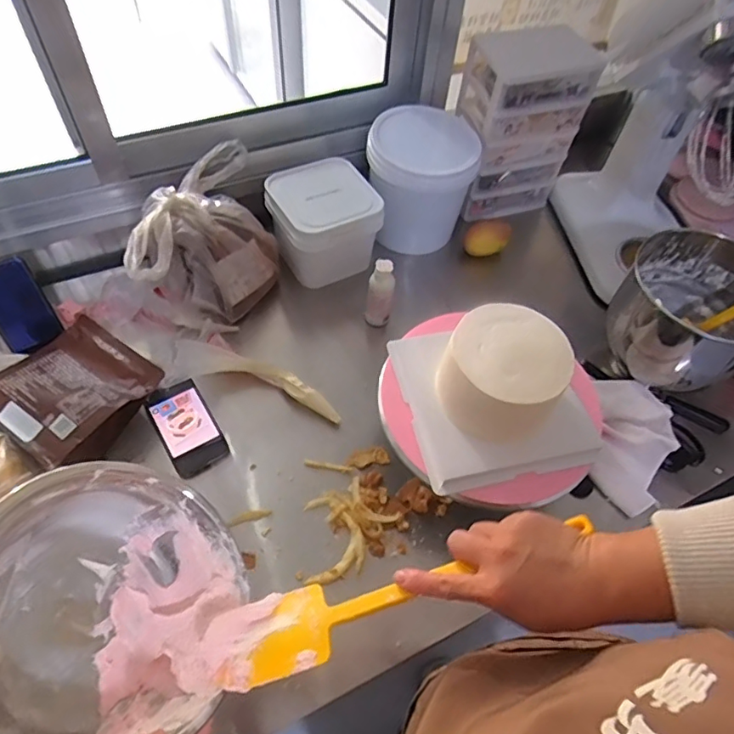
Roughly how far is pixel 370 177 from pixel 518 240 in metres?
0.33

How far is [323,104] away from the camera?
3.226ft

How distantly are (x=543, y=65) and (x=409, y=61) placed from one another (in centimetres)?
23.1

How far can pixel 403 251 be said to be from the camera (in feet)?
3.39

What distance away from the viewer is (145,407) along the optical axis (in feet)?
2.61

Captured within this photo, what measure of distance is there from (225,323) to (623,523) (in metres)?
0.67

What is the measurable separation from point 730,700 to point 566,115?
3.099 ft

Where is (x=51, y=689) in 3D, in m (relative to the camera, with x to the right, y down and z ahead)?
(-0.247, 0.252, 0.418)

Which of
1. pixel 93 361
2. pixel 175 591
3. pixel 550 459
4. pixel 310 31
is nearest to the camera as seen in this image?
pixel 175 591

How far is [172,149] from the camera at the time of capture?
3.360 ft

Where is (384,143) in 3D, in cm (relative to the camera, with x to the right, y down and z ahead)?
(2.9, -37.6, 89.9)

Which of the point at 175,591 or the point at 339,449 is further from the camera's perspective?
the point at 339,449

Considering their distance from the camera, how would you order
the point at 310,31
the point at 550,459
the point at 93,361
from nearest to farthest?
the point at 550,459 < the point at 93,361 < the point at 310,31

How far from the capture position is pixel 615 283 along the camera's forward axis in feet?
3.06

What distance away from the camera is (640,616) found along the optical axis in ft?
1.25

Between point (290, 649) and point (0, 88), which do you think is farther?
point (0, 88)

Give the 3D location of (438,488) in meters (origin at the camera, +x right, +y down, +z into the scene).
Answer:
(0.085, 0.145, 0.634)

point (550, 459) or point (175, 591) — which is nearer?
point (175, 591)

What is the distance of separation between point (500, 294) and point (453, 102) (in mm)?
370

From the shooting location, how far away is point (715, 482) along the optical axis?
2.637ft

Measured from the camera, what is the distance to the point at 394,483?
775 mm

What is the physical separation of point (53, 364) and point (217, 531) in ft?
1.45

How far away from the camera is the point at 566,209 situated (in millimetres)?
1088
